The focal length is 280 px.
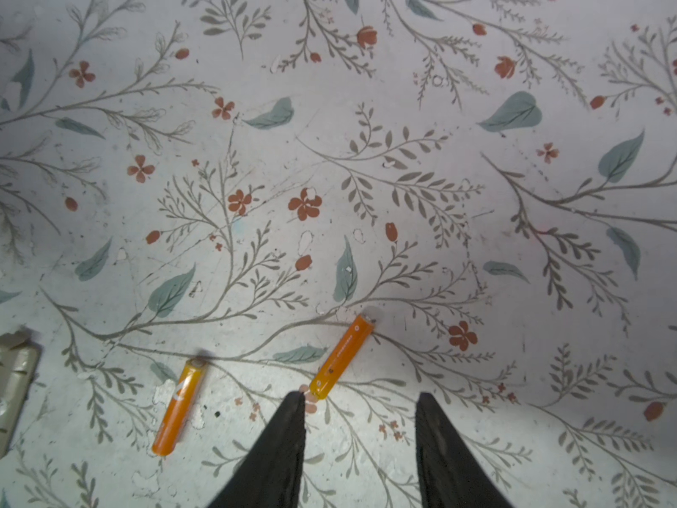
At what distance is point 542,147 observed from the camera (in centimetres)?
14.4

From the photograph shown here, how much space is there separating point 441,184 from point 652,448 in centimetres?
16.4

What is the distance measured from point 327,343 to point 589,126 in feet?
0.58

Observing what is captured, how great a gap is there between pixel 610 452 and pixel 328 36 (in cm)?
25.3

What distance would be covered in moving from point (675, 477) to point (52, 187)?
0.36m

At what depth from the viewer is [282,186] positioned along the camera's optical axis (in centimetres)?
15.6

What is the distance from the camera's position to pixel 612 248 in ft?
0.45

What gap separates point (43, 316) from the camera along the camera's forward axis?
166mm

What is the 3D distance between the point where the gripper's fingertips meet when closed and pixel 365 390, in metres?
0.06

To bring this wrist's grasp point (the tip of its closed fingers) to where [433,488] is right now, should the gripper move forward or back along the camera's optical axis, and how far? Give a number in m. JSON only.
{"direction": "back", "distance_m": 0.019}

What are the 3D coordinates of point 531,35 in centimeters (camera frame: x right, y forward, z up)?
(10.7, 14.6, 11.3)

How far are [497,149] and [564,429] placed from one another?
0.14 metres

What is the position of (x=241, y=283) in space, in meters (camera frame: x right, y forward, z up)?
(-0.051, 0.157, -0.015)

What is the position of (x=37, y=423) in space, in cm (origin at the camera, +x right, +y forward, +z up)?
(-15.7, 16.4, -8.3)

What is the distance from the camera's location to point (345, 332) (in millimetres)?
151

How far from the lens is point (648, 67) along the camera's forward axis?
140mm

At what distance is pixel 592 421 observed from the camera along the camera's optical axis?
137 mm

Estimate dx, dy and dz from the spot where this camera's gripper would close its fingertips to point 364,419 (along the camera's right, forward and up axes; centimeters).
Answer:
(0.8, 5.3, -3.2)

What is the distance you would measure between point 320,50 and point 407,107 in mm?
58

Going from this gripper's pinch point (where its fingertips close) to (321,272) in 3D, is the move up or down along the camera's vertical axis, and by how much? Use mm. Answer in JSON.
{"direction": "up", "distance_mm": 39}

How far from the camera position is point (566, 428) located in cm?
13.8

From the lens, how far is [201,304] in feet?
0.52
